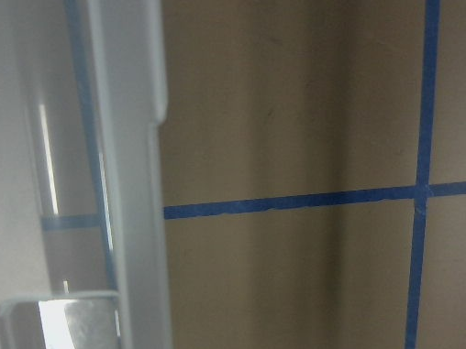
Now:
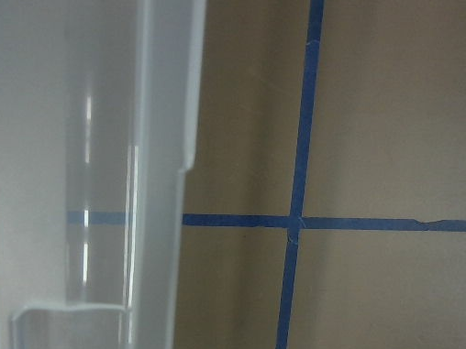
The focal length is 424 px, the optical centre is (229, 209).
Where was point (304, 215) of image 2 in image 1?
[431, 183]
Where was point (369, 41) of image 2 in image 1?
out of view
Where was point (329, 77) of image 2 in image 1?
[452, 30]
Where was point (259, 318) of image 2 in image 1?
[387, 296]
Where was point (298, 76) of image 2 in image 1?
[419, 33]
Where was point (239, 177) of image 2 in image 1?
[361, 149]
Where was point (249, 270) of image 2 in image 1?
[374, 247]
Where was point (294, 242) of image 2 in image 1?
[422, 212]
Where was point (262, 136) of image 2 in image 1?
[383, 102]
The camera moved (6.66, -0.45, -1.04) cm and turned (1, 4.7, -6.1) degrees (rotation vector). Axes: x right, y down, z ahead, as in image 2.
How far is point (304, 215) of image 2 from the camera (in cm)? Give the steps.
Same point in image 1: (431, 183)
Lens distortion: small
With the camera's turn undone = (431, 183) rotated by (-1, -4.7, 6.1) degrees = (391, 210)
Parallax in x = 391 - 304 = 87 px
Pixels from centre = 391 - 229 = 162 px
Depth = (focal length * move right - pixels from centre * move ahead) / parallax = (424 * 6.66 - 162 * (-1.04)) / 87 = (2823.84 - (-168.48)) / 87 = 2992.32 / 87 = 34.4 cm
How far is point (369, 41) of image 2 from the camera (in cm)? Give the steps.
Same point in image 1: out of view, so can't triangulate
Depth by eye ≈ 30.9 cm
